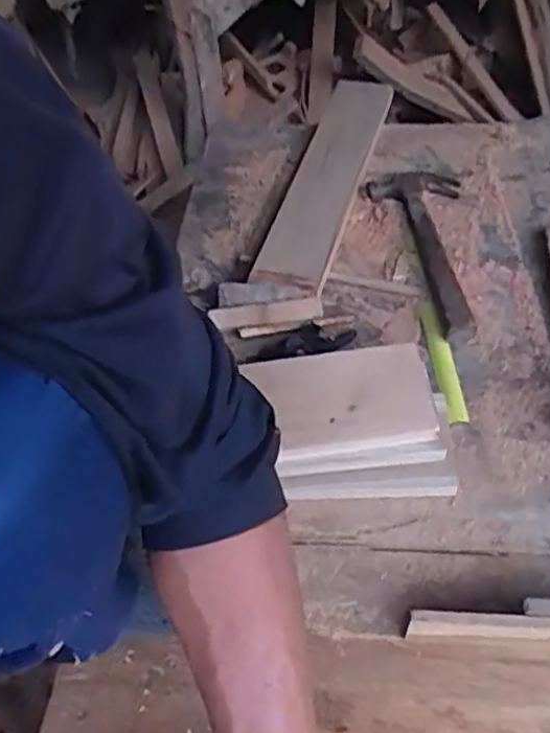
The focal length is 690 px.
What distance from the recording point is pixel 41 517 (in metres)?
0.222

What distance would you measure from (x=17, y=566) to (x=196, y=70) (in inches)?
83.61

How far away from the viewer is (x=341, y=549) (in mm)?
605

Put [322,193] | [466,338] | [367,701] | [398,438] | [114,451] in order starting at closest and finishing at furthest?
[114,451] < [367,701] < [398,438] < [466,338] < [322,193]

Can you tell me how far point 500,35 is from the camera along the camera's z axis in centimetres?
244.3

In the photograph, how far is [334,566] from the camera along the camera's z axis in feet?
1.959

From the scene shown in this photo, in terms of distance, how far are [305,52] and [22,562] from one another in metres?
2.785

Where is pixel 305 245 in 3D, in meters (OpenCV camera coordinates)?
(0.037, -0.142, 0.825)

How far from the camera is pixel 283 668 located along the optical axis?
364 mm

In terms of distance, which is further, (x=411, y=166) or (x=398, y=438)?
(x=411, y=166)

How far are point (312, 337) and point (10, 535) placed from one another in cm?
54.0

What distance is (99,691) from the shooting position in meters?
0.554

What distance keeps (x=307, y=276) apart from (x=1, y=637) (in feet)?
2.010

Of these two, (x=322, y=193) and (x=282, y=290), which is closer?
(x=282, y=290)

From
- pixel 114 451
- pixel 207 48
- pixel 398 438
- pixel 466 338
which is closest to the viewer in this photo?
pixel 114 451

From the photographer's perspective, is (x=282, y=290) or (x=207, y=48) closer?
(x=282, y=290)

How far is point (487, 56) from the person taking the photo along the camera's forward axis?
2.421 m

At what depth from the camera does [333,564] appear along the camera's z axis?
59.8cm

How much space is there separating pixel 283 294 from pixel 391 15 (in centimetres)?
202.4

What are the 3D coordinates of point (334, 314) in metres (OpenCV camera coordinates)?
(0.067, -0.058, 0.780)

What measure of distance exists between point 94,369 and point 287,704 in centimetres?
22.3

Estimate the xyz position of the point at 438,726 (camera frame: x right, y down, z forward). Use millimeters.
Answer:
(123, 271, 507)

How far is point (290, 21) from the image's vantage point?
2539 millimetres
